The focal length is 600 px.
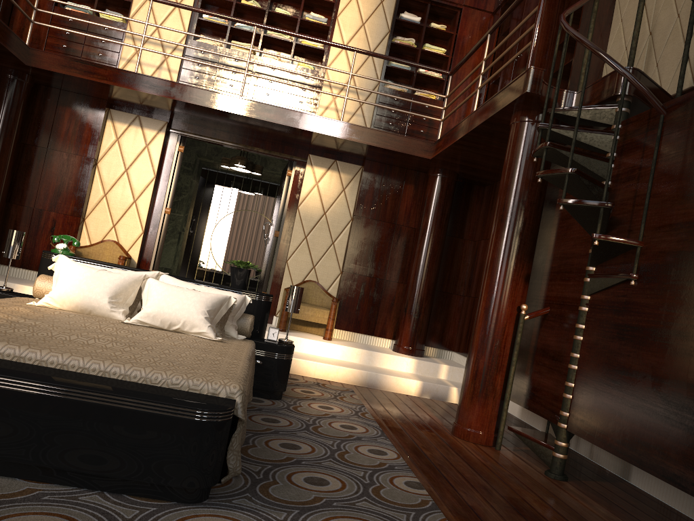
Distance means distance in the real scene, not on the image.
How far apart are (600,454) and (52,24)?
251 inches

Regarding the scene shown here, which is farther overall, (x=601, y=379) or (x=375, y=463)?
(x=601, y=379)

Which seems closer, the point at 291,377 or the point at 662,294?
the point at 662,294

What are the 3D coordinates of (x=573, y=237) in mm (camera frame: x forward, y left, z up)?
(3740, -1406, 141)

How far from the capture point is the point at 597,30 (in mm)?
4990

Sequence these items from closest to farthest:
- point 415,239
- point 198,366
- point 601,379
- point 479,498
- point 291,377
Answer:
point 198,366, point 479,498, point 601,379, point 291,377, point 415,239

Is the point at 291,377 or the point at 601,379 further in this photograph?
the point at 291,377

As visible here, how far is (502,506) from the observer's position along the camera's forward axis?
2.67m

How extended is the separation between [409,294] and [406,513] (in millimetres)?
3877

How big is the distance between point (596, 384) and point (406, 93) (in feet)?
14.3

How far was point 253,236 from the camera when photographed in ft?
27.0

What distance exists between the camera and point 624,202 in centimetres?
326

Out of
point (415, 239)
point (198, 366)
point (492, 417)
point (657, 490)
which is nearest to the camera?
point (198, 366)

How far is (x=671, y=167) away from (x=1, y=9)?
618 centimetres

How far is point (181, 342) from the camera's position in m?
3.04

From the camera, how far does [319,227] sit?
6429 millimetres

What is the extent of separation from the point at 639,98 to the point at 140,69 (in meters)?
4.82

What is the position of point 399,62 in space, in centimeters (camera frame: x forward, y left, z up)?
(586, -51, 193)

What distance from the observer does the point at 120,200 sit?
616 centimetres

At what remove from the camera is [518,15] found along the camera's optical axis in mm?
6028

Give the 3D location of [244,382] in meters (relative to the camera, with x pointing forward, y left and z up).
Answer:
(2.36, 0.40, -0.48)

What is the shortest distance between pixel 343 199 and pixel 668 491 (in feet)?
13.5

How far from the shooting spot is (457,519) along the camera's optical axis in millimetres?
2390
